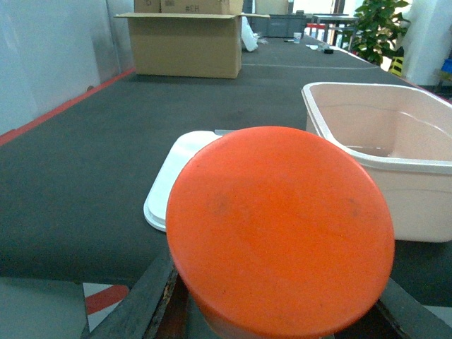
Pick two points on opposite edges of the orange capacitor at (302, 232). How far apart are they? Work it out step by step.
Real size: about 5.2 cm
Endpoints: (167, 232), (393, 232)
Size in pixels = 393 - 167 = 226 px
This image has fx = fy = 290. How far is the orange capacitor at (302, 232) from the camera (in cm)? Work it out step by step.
Distance = focal length * real size / size in pixels = 290 * 5.2 / 226 = 6.7 cm
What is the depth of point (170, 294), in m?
0.07
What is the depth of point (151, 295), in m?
0.07
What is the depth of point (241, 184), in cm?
6.3
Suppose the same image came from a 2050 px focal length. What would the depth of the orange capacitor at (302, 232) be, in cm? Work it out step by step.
Distance = focal length * real size / size in pixels = 2050 * 5.2 / 226 = 47.2 cm
